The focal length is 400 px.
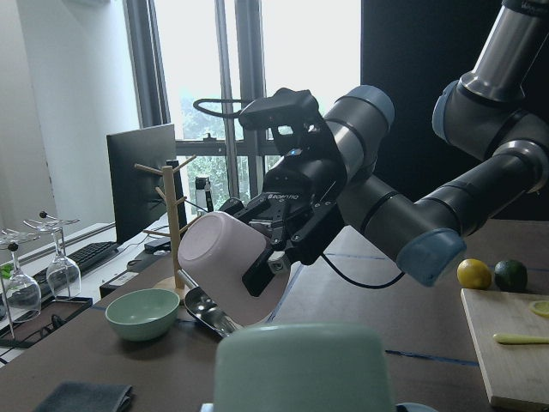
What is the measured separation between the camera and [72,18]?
245.0 centimetres

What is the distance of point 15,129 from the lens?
2.285 m

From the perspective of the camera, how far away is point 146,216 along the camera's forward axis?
1314 millimetres

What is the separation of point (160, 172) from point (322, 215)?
0.534 m

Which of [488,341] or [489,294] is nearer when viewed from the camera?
[488,341]

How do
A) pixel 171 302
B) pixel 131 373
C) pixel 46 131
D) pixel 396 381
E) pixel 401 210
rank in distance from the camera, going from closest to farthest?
1. pixel 401 210
2. pixel 396 381
3. pixel 131 373
4. pixel 171 302
5. pixel 46 131

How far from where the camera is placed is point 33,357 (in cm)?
70.3

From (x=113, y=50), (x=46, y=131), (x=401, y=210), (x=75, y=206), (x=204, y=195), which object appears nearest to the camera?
(x=401, y=210)

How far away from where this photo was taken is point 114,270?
4.334ft

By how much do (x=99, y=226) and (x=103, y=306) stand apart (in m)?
1.010

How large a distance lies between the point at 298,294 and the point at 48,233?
2.029ft

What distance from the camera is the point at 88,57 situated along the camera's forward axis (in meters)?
2.596

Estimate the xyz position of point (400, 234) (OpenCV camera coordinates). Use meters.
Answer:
(0.175, 0.037, 0.558)

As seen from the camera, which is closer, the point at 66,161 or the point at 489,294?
the point at 489,294

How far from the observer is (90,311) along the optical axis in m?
0.856

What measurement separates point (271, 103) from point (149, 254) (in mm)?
1092

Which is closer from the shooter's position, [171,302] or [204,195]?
[171,302]

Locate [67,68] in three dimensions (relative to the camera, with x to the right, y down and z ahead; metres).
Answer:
(-1.267, -0.856, 2.430)

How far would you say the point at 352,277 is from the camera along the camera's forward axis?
96.4cm

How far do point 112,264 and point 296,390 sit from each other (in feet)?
4.480

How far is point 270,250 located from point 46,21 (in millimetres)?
2540

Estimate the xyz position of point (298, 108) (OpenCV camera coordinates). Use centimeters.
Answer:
(2.6, -11.1, 44.3)

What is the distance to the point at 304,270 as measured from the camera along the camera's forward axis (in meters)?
1.015
